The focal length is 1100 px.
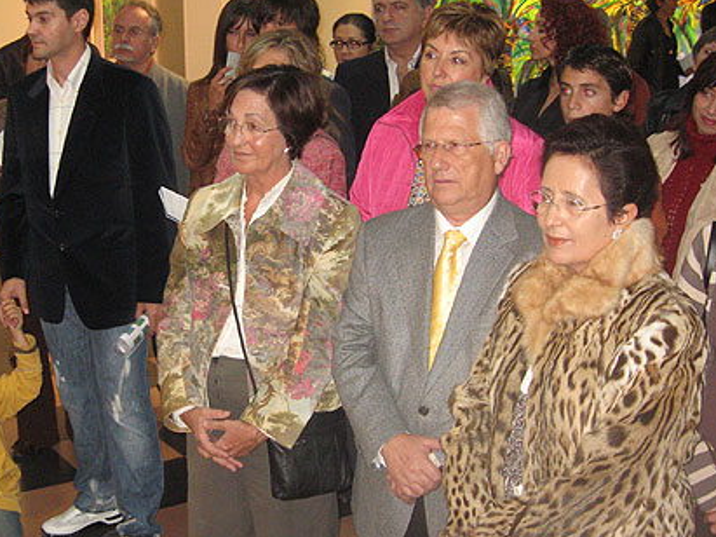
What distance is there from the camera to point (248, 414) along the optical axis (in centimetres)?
265

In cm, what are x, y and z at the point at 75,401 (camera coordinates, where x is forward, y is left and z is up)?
(376, 97, -46)

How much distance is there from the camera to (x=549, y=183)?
2.13m

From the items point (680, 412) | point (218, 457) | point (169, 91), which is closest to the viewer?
point (680, 412)

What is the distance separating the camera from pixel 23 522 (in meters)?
4.10

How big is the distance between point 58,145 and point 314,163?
92 centimetres

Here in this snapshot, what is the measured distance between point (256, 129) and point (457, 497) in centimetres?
105

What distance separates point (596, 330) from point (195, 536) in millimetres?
1340

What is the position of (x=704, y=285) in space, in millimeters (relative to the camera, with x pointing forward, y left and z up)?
(2508, -783, -37)

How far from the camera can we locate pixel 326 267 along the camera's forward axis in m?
2.69

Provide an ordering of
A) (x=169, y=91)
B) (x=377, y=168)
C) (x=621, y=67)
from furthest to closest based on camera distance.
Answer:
(x=169, y=91) → (x=621, y=67) → (x=377, y=168)

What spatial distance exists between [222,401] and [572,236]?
3.51 feet

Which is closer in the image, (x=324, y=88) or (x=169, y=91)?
(x=324, y=88)

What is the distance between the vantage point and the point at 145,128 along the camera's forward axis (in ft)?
11.6

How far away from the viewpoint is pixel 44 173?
11.6ft

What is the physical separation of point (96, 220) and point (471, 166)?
5.08ft

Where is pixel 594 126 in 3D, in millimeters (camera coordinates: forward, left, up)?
(2116, -452, 271)

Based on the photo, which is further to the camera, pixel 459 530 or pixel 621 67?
pixel 621 67

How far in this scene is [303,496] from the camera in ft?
8.70

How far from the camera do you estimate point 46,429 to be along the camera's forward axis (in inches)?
185

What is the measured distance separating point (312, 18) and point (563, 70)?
1.19 metres

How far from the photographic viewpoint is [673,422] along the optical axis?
6.70 ft

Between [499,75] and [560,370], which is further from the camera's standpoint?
[499,75]
